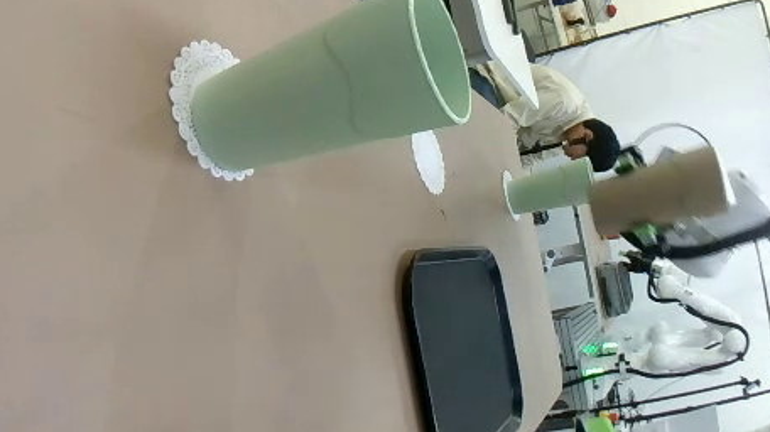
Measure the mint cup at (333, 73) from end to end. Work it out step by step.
True span ≈ 17.2 cm
Endpoints: (192, 106), (460, 45)
Apparent span = √((460 − 192)² + (106 − 45)²) = 275 px
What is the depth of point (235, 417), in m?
0.342
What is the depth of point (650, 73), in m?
3.480
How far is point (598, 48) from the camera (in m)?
3.558
